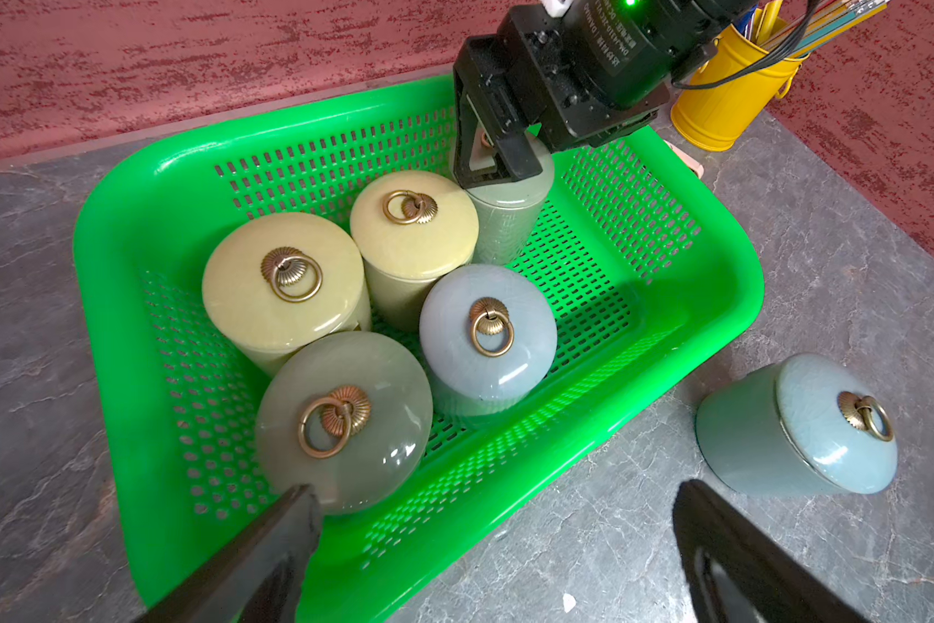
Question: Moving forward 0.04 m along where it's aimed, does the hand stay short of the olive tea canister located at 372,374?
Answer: Yes.

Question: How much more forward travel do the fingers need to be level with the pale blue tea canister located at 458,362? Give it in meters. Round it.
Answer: Estimated 0.10 m.

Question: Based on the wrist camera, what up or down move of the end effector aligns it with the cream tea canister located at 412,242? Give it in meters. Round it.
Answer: 0.01 m up.

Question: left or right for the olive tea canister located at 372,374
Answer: Going by the photo, left.

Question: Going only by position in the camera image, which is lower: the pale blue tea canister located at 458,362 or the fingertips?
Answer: The fingertips are lower in the camera image.

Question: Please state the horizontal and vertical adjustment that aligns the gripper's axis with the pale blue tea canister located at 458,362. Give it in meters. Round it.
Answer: The in-plane displacement from the gripper axis to the pale blue tea canister located at 458,362 amounts to 0.02 m to the left and 0.04 m down.

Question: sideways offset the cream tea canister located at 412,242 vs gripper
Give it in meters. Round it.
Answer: Roughly 0.05 m to the left for the cream tea canister located at 412,242.

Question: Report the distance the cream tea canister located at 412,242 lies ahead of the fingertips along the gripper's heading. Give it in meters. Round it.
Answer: Approximately 0.15 m.

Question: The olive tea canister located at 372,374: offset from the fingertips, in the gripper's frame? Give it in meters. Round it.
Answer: In the end effector's own frame, reaching the olive tea canister located at 372,374 takes a move of 0.06 m to the left, 0.03 m down and 0.09 m forward.

